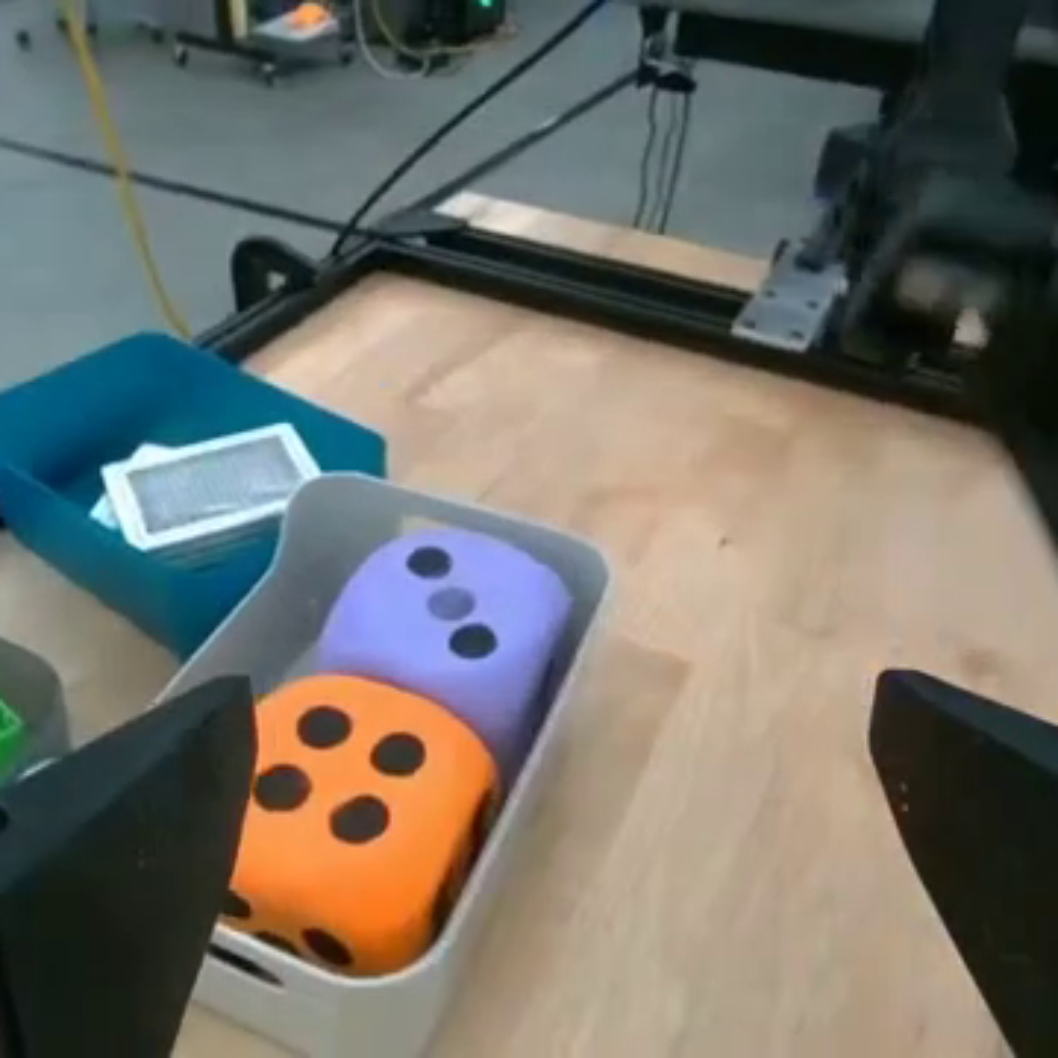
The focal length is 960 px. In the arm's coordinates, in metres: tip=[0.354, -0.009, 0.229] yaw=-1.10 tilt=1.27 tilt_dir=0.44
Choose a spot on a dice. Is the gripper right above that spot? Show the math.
Dice: pixel (374, 774)
Where the gripper would land: below the image
Gap right in the image ≈ -0.027 m
Gap up in the image ≈ 0.107 m
Image right, in the arm's axes = (cos(yaw), sin(yaw)) = (cos(-1.10), sin(-1.10)) = (0.454, -0.891)
Image up, in the arm's axes = (-sin(yaw), cos(yaw)) = (0.891, 0.454)
Move = gap right · image right + gap up · image up = -0.027 · (0.454, -0.891) + 0.107 · (0.891, 0.454) = (0.083, 0.073) m
Target = tip + move = (0.354, -0.009) + (0.083, 0.073) = (0.437, 0.064) m
Distance to move = √(0.083² + 0.073²) = 0.111 m
Lined up (within 0.02 m)? 0.111 ≥ 0.02, so no
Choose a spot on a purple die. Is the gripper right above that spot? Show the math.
Purple die: pixel (445, 627)
Where the gripper would land: below the image
Gap right in the image ≈ -0.007 m
Gap up in the image ≈ 0.169 m
Image right, in the arm's axes = (cos(yaw), sin(yaw)) = (cos(-1.10), sin(-1.10)) = (0.454, -0.891)
Image up, in the arm's axes = (-sin(yaw), cos(yaw)) = (0.891, 0.454)
Move = gap right · image right + gap up · image up = -0.007 · (0.454, -0.891) + 0.169 · (0.891, 0.454) = (0.147, 0.083) m
Target = tip + move = (0.354, -0.009) + (0.147, 0.083) = (0.501, 0.074) m
Distance to move = √(0.147² + 0.083²) = 0.169 m
Lined up (within 0.02 m)? 0.169 ≥ 0.02, so no
